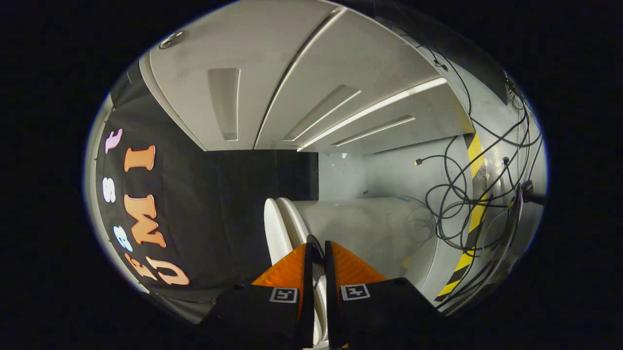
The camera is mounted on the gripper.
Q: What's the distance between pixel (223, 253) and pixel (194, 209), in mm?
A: distance from pixel (223, 253) to pixel (194, 209) is roughly 343 millimeters
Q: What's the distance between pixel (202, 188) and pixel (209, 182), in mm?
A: distance from pixel (202, 188) to pixel (209, 182) is roughly 53 millimeters
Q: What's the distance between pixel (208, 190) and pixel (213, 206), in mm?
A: distance from pixel (208, 190) to pixel (213, 206) is roughly 103 millimeters
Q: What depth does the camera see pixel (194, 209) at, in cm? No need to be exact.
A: Relative to the camera, pixel (194, 209) sits at a depth of 63 centimeters.
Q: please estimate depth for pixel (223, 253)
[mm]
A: Pixel (223, 253) is at a depth of 731 millimeters.
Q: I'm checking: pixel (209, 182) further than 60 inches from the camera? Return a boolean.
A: false
